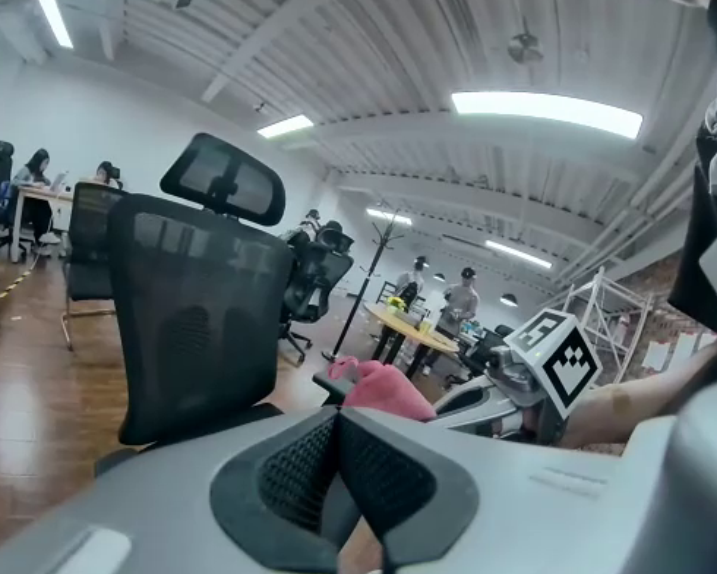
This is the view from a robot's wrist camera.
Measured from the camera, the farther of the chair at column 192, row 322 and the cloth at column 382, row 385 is the chair.
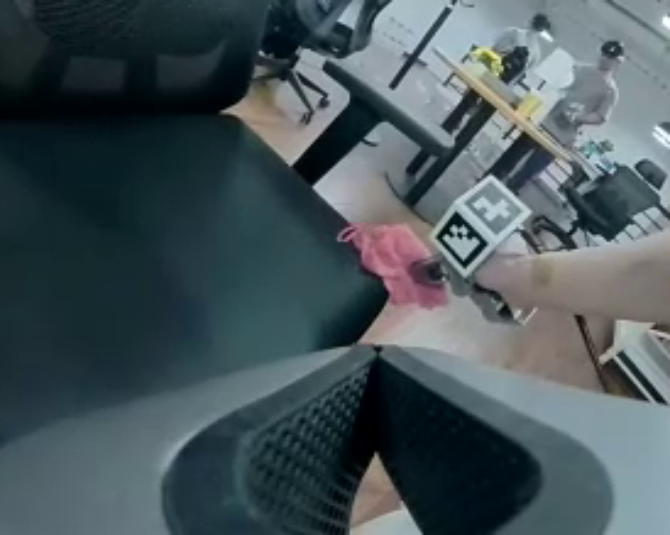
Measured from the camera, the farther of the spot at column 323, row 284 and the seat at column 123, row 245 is the spot at column 323, row 284.
